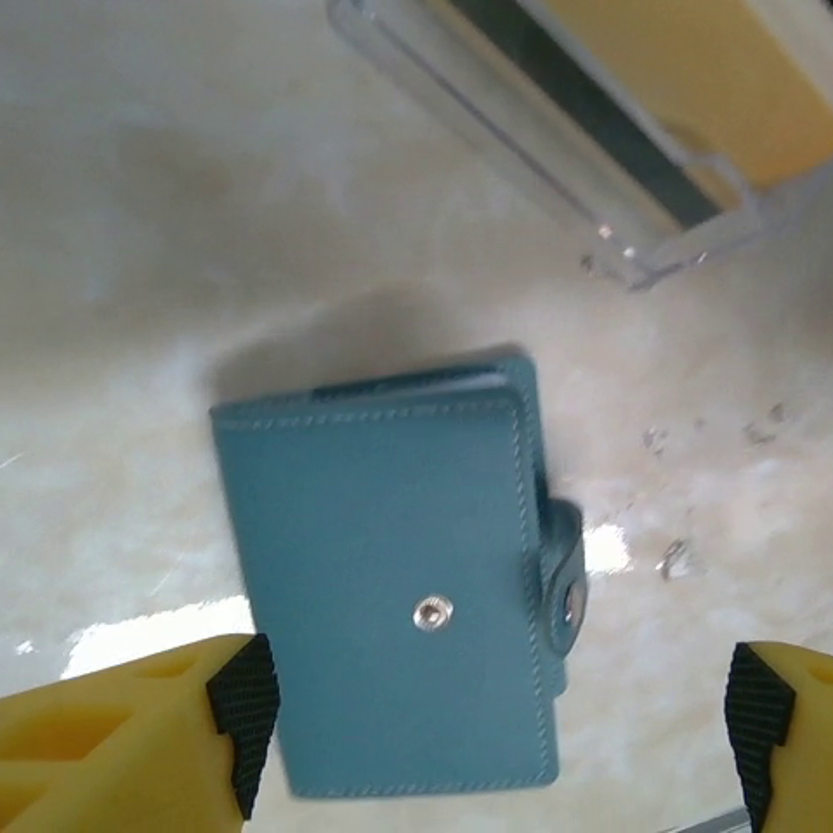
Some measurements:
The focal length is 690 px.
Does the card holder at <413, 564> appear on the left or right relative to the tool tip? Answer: left
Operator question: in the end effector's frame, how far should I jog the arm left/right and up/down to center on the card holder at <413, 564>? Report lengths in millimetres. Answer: left by 20 and down by 27
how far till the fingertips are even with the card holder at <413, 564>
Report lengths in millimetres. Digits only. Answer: 58
